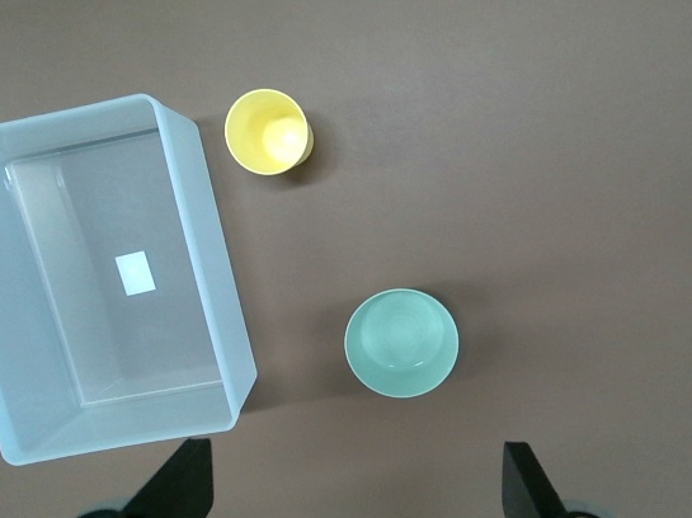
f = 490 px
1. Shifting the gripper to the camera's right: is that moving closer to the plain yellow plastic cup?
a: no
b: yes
a
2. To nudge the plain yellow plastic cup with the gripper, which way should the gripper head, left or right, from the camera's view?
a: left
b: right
a
